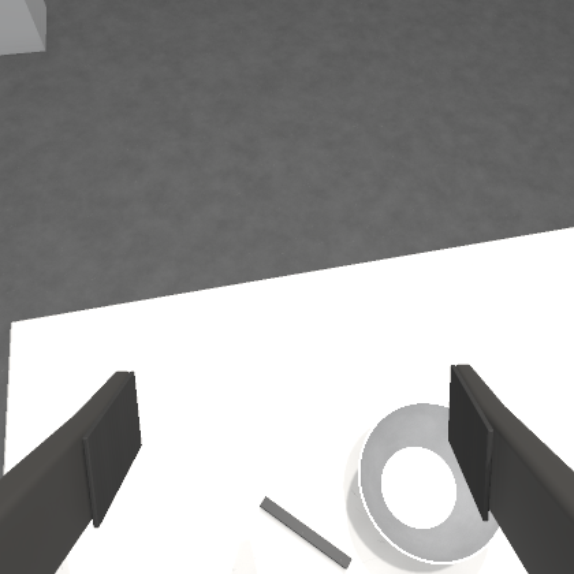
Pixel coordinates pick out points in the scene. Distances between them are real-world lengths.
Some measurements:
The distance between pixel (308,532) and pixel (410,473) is 4 inches.
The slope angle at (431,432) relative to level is 57 degrees.
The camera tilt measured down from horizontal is 63 degrees.
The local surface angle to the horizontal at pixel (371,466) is 60 degrees.
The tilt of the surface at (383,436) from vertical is 28 degrees.
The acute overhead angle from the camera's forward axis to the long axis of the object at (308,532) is 60 degrees.
